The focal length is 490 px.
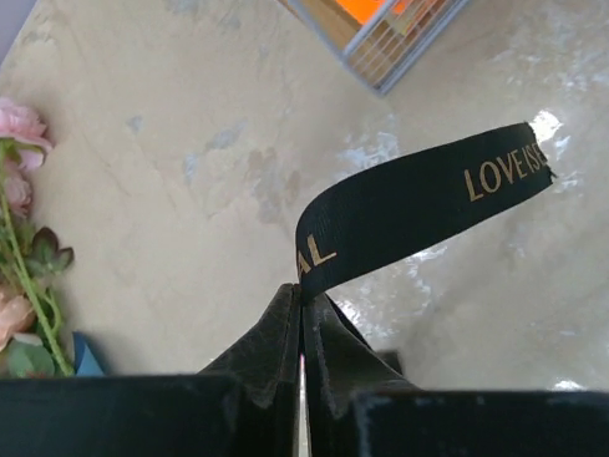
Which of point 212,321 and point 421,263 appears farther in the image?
point 212,321

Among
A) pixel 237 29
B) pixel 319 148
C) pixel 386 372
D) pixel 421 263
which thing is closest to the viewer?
pixel 386 372

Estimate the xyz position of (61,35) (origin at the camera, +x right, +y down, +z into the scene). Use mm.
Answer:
(-230, -183, 464)

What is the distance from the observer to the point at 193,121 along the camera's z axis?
0.40 meters

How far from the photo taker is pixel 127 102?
1.417 feet

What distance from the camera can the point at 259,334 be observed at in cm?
10.1

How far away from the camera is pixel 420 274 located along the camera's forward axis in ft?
1.08

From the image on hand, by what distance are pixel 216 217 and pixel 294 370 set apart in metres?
0.32

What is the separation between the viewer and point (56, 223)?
0.47m

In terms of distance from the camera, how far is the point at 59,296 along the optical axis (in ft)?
1.54

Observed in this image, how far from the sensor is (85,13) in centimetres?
45.1

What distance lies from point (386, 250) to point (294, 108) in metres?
0.27

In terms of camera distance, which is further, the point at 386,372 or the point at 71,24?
the point at 71,24

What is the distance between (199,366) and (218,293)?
6.6 centimetres

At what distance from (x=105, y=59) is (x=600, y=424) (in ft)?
1.59

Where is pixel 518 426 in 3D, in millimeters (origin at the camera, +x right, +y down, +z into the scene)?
(14, 13, 31)

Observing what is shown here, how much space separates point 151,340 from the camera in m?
0.43

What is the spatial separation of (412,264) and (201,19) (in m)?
0.26

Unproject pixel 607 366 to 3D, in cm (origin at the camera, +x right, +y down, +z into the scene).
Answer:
(18.0, 8.2, 28.6)

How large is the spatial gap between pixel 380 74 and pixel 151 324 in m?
0.28

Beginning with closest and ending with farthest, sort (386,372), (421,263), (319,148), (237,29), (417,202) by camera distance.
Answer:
(386,372) → (417,202) → (421,263) → (319,148) → (237,29)

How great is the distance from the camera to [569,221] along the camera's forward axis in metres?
0.29
